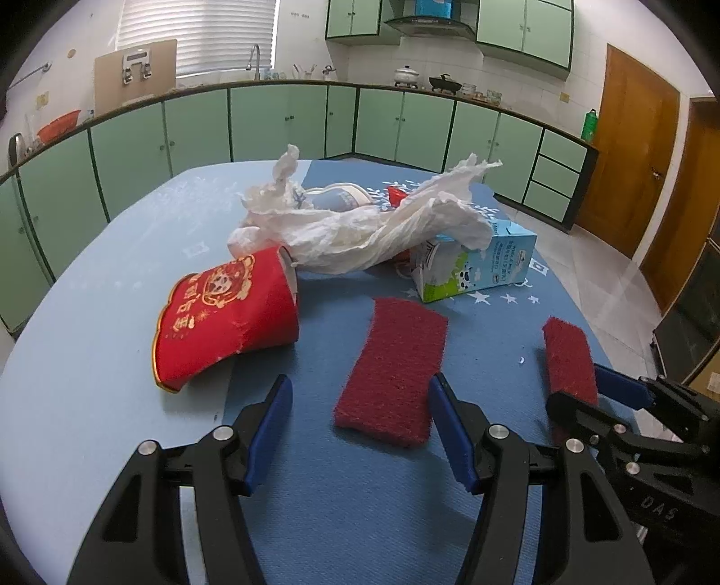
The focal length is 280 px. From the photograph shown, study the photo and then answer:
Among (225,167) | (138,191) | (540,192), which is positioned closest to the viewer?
(225,167)

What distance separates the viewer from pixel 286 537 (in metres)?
0.081

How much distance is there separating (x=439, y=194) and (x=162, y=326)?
0.571 feet

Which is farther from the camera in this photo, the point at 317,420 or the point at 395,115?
the point at 395,115

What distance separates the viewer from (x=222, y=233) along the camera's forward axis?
0.245m

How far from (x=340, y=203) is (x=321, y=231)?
68 millimetres

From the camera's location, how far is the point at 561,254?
1.417 metres

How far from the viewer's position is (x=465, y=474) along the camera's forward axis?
0.065 meters

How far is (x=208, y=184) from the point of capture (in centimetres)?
34.8

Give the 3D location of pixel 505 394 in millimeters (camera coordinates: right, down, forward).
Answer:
(84, 51, 139)

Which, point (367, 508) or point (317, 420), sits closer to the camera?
point (367, 508)

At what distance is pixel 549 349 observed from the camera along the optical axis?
143mm

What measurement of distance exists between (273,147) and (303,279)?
6.281 feet

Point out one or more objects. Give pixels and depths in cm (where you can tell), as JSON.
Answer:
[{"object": "wooden door", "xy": [630, 149]}, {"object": "red paper cup", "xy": [225, 315], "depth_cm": 11.7}, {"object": "blue milk carton", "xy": [477, 266], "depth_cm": 20.2}]

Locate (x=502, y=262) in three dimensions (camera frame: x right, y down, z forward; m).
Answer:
(0.119, -0.037, 0.207)

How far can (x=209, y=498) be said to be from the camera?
46mm

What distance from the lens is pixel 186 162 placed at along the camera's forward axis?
1186mm

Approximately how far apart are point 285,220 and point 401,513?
0.162 meters
